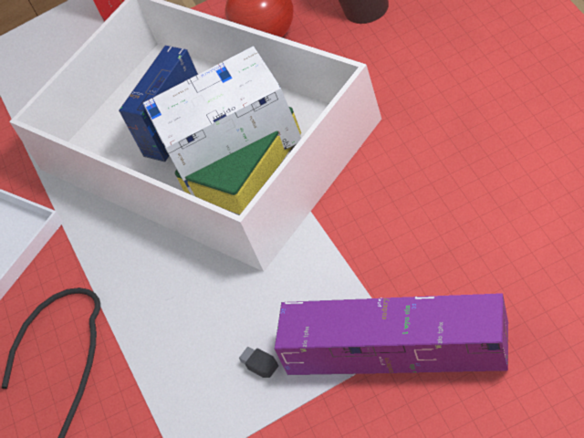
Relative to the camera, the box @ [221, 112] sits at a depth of 105 cm.
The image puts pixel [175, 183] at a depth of 113 cm.
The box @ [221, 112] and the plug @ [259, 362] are 24 cm apart.
